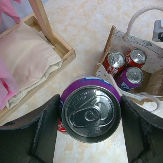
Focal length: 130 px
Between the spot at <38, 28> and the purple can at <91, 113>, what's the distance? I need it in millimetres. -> 522 millimetres
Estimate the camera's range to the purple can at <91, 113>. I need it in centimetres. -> 11.6 centimetres
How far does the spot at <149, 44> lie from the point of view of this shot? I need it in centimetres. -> 37.9 centimetres
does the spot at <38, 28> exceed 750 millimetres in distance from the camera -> no
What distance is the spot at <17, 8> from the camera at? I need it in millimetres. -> 546 millimetres
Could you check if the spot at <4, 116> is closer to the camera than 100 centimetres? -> yes
